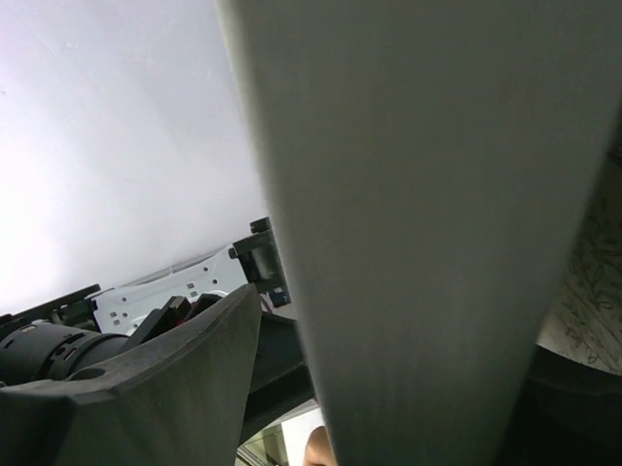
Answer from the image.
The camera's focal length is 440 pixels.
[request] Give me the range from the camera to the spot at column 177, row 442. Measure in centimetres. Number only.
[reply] 7.8
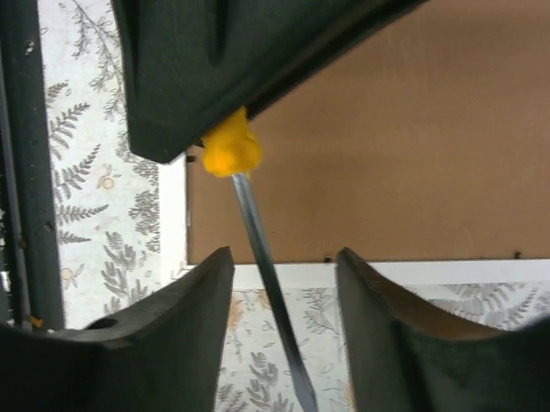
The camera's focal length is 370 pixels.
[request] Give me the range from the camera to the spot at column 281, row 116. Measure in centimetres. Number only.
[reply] 25.5
